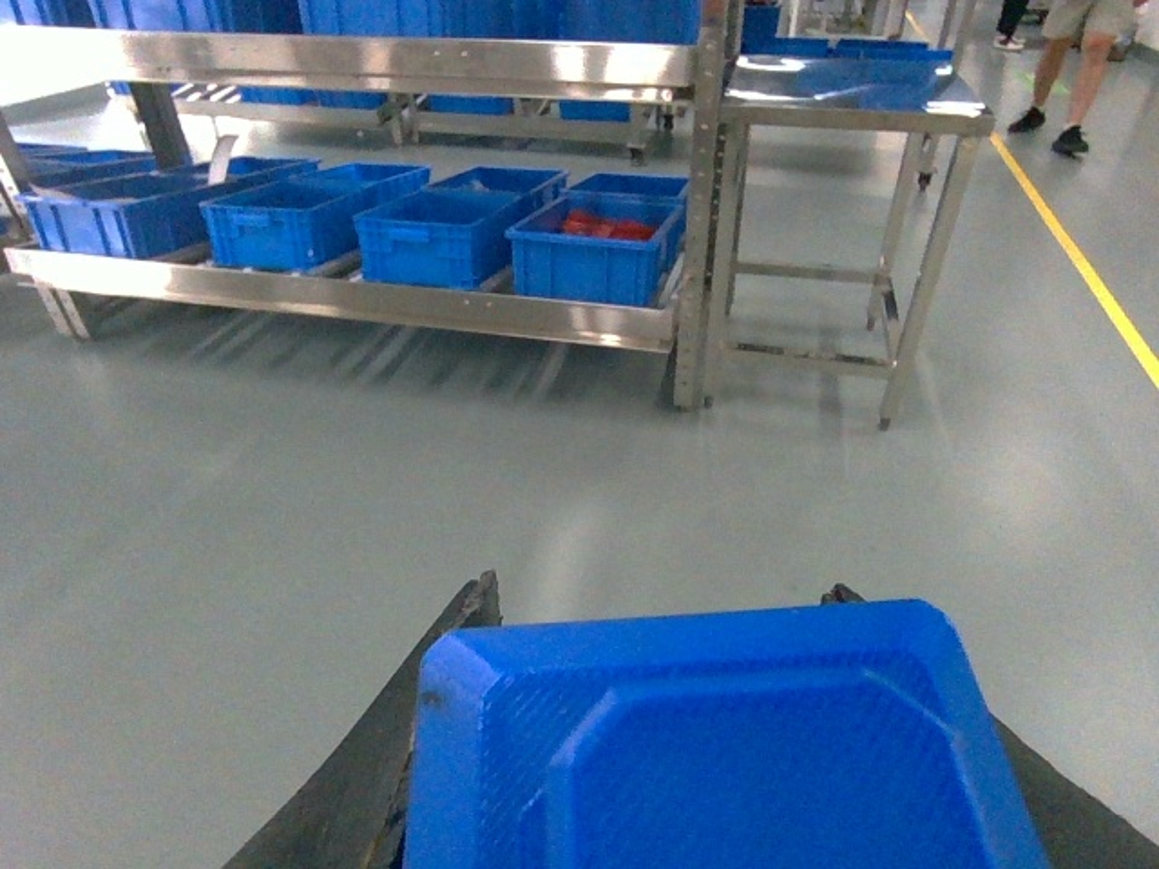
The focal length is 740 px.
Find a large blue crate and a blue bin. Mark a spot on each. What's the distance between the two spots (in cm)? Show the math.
Large blue crate: pixel (810, 737), depth ≈ 6.0 cm
Blue bin: pixel (431, 236), depth ≈ 175.5 cm
Gap across the image ≈ 67.8 cm
Depth gap = 175.5 − 6.0 = 169.5 cm
Distance = √(gap across the image² + depth gap²) = √(67.8² + 169.5²) = 182.6 cm
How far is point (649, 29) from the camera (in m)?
1.749
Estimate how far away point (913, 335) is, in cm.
172.7
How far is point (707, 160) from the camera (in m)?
1.559
